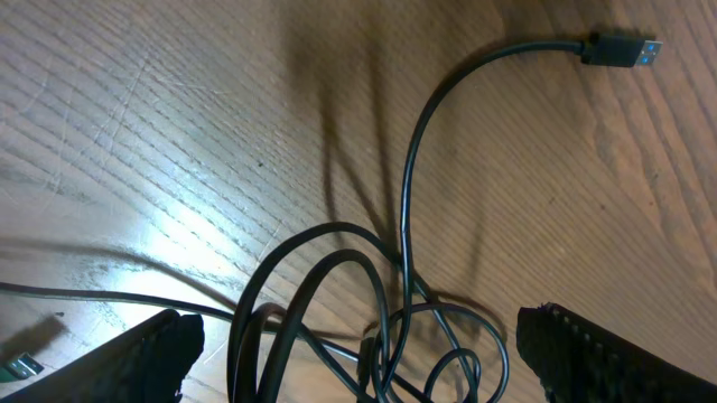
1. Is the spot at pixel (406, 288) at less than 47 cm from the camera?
Yes.
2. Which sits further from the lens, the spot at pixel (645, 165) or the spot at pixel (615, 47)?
The spot at pixel (645, 165).
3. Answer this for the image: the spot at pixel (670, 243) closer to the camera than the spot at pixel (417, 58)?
No.
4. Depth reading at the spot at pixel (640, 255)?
24.7 cm.
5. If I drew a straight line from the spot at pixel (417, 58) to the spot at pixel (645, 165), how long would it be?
16.1 cm.
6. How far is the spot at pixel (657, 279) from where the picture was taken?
25.9 cm.
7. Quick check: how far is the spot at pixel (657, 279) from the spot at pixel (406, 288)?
19.3 cm.
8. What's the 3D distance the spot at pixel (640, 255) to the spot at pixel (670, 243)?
2.4 cm.
